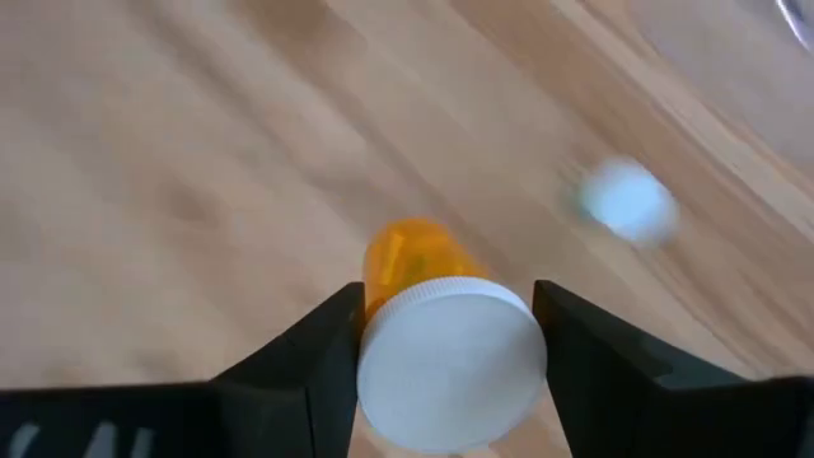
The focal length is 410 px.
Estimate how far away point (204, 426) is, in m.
0.039
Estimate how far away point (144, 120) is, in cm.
28.8
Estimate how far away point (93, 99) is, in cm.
29.7
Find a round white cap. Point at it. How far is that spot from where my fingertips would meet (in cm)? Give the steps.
Where the fingertips would meet: pixel (454, 298), depth ≈ 10.9 cm
Round white cap: pixel (626, 199), depth ≈ 21.9 cm
Ahead = object depth - fingertip depth = 21.9 - 10.9 = 11.0 cm
Right of the fingertips ≈ 10.3 cm
Down from the fingertips ≈ -3.4 cm
Total distance = √(ahead² + right² + down²) = √(11.0² + 10.3² + (-3.4)²) = 15.4 cm
